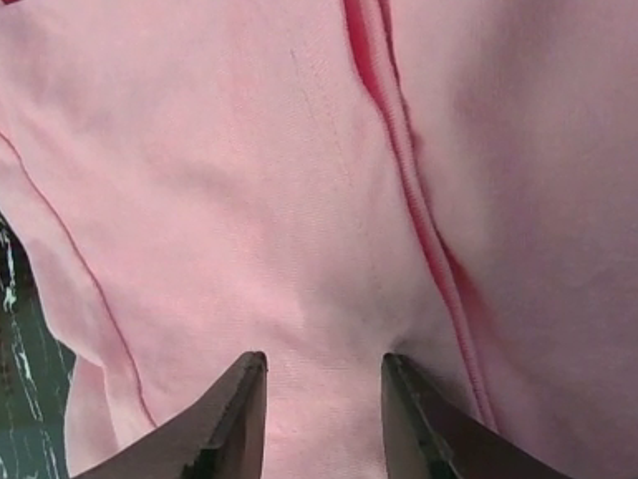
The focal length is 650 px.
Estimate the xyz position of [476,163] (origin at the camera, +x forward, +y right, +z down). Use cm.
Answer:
(13.5, 3.3, -1.6)

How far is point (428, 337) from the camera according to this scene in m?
0.147

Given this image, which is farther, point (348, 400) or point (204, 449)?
point (348, 400)

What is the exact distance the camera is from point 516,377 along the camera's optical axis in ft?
0.467

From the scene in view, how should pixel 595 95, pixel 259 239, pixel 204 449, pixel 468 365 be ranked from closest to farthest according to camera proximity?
pixel 204 449 < pixel 595 95 < pixel 468 365 < pixel 259 239

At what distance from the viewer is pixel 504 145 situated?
0.132 m

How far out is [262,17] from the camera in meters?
0.162

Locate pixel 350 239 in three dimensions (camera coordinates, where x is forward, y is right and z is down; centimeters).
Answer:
(15.6, 0.8, 0.0)

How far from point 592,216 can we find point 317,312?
7.0 centimetres

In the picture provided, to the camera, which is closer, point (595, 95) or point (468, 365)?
point (595, 95)

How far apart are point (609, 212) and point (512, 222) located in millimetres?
19

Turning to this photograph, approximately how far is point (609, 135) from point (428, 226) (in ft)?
0.134

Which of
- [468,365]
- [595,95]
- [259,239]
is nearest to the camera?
[595,95]

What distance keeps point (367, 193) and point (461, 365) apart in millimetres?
44

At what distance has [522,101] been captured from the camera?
129 millimetres

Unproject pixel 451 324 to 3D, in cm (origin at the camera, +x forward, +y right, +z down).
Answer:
(14.3, 3.0, 1.9)

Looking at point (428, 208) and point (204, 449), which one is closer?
point (204, 449)

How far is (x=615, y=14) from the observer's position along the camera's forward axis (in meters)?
0.117

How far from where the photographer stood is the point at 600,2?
0.387ft

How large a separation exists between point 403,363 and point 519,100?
57 millimetres

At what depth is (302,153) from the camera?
0.161 metres

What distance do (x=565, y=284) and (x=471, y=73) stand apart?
0.153 ft

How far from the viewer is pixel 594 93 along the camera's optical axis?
0.122 metres
